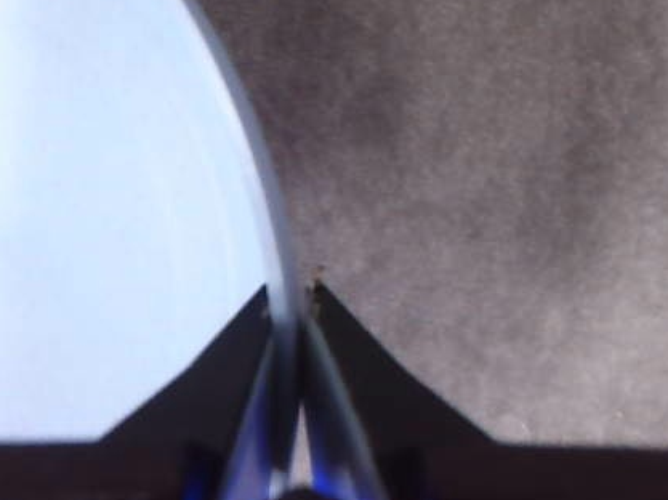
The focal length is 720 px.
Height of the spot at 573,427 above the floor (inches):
0.0
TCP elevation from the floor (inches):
4.6
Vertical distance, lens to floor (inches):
8.8
